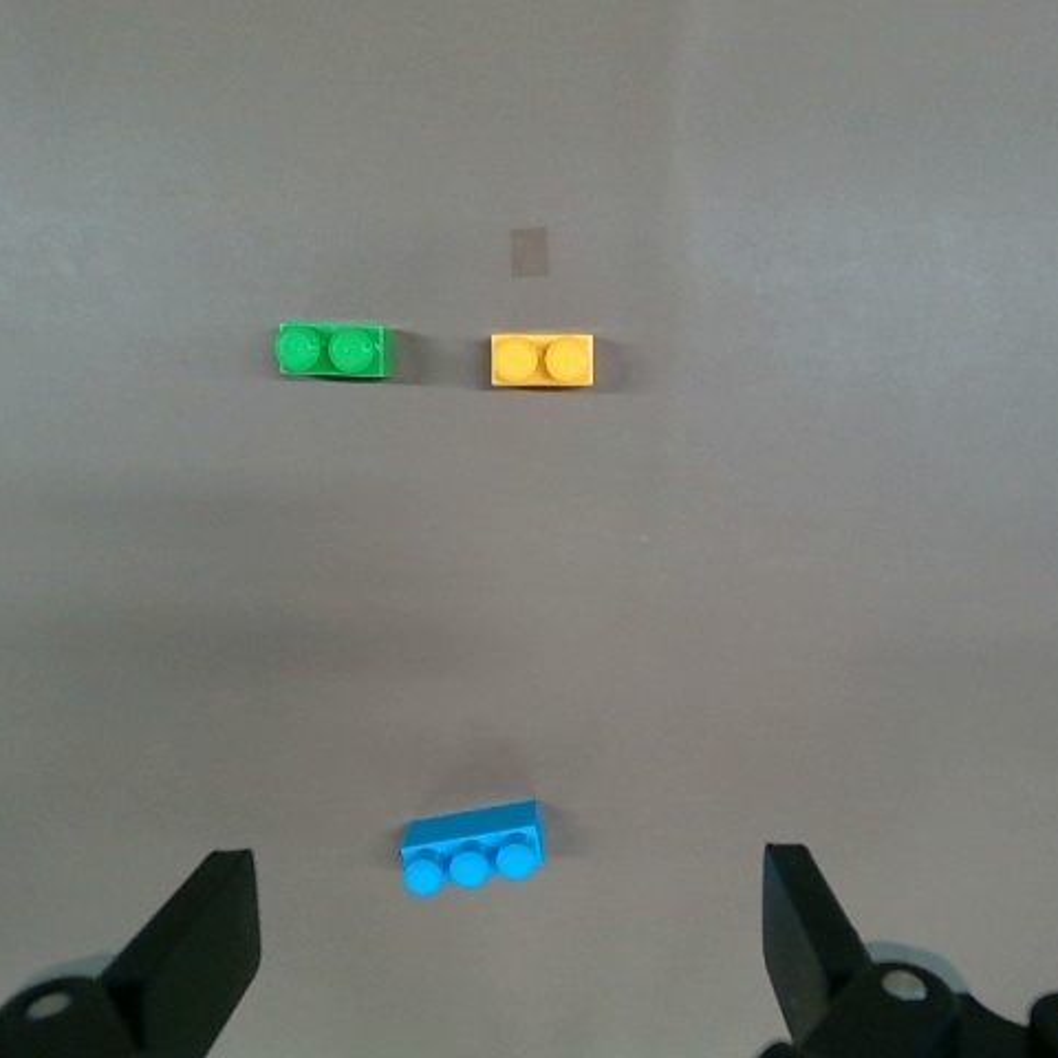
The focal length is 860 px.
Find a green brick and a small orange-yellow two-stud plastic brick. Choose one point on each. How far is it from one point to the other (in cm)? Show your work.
Green brick: pixel (325, 351), depth ≈ 52.4 cm
Small orange-yellow two-stud plastic brick: pixel (525, 358), depth ≈ 51.6 cm
Gap across the image ≈ 12.4 cm
Depth gap = 52.4 - 51.6 = 0.8 cm
Distance = √(gap across the image² + depth gap²) = √(12.4² + 0.8²) = 12.4 cm
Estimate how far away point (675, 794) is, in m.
0.621
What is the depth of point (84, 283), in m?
0.549
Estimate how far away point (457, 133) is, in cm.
53.6
